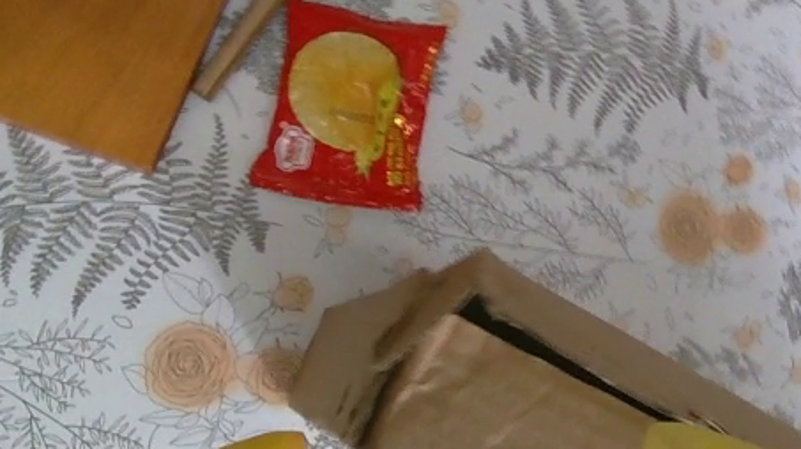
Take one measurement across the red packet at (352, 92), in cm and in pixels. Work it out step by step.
Physical span ~ 9.7 cm
Opposite edges: (333, 201), (366, 19)
Span in pixels = sqrt((366 - 333)**2 + (201 - 19)**2) = 185 px
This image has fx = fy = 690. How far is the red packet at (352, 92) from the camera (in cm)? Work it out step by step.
Depth = focal length * physical span / span in pixels = 690 * 9.7 / 185 = 36.2 cm
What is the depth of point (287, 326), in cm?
33.9
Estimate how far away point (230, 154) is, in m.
0.339
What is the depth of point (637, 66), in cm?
42.7
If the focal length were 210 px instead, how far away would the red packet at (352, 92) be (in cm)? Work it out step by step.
Depth = focal length * physical span / span in pixels = 210 * 9.7 / 185 = 11.0 cm
